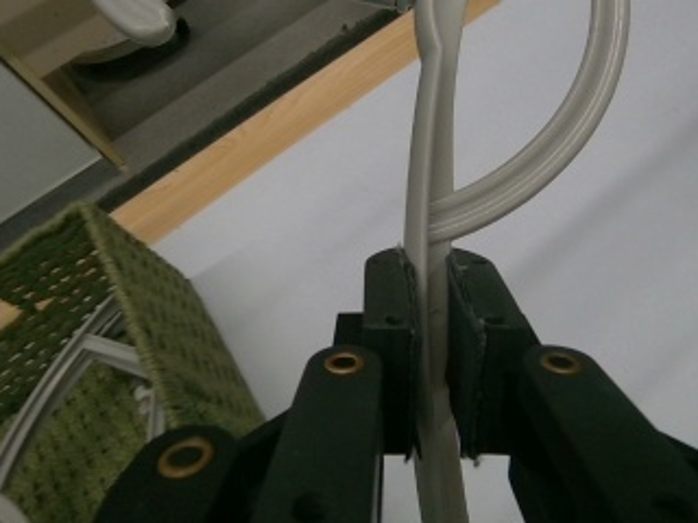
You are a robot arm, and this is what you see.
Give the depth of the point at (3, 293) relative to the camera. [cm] Depth: 32.1 centimetres.
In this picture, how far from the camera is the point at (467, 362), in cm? Around 7.8 centimetres.
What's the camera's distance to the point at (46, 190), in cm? Looks like 134.9 centimetres.
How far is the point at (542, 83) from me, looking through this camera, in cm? Around 41.1 centimetres.
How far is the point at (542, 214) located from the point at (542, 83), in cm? 14.1 centimetres or so.
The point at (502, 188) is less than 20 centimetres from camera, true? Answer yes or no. Yes
